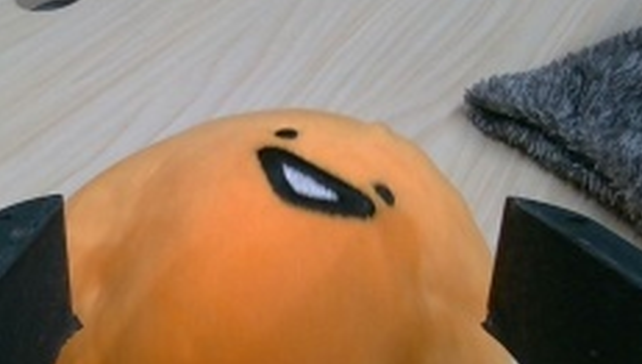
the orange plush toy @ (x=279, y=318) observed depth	9.8 cm
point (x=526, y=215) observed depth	9.8 cm
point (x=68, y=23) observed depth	36.0 cm
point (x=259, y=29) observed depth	36.0 cm
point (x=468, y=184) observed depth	27.5 cm
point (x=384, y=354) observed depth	10.9 cm
